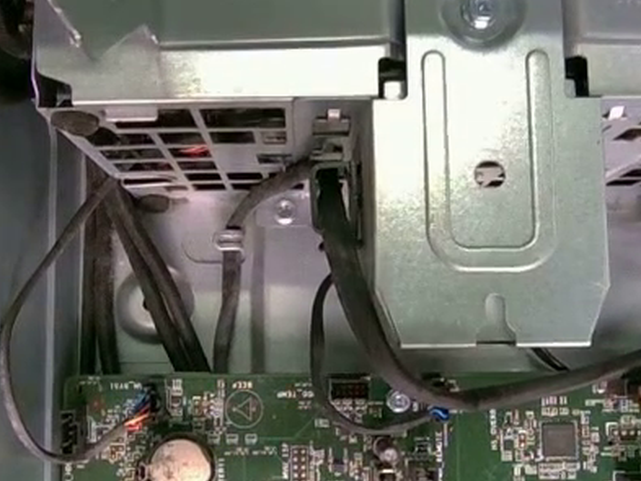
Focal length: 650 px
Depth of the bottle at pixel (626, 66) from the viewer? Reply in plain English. This image doesn't seem to have a bottle in it.
